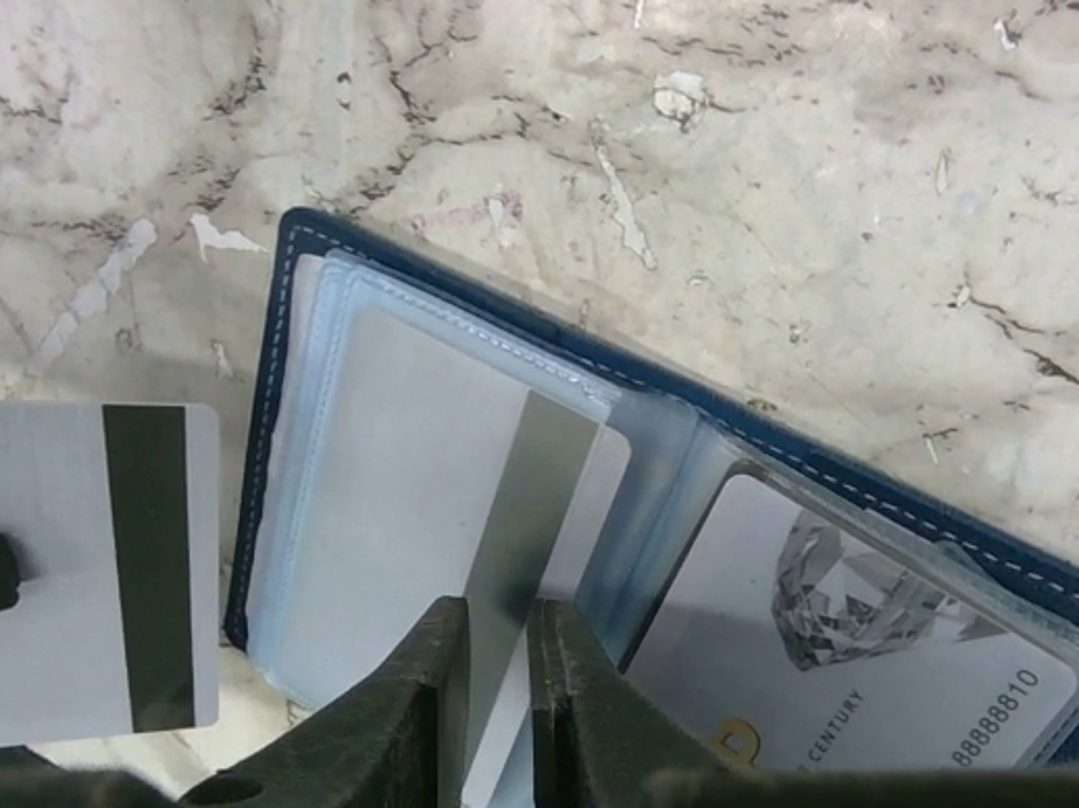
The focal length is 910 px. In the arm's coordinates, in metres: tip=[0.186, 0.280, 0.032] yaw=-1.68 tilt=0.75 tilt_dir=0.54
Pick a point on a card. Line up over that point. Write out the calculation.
Card: pixel (86, 477)
Spot straight below the gripper: (558, 577)
Gap right in the image ≈ -0.065 m
Gap up in the image ≈ 0.021 m
Image right, in the arm's axes = (cos(yaw), sin(yaw)) = (cos(-1.68), sin(-1.68)) = (-0.109, -0.994)
Image up, in the arm's axes = (-sin(yaw), cos(yaw)) = (0.994, -0.109)
Move = gap right × image right + gap up × image up = -0.065 × (-0.109, -0.994) + 0.021 × (0.994, -0.109) = (0.028, 0.062) m
Goal = tip + move = (0.186, 0.280) + (0.028, 0.062) = (0.214, 0.342) m
Length of the move = √(0.028² + 0.062²) = 0.068 m
Lined up before the move (within 0.02 m)? 0.068 ≥ 0.02, so no
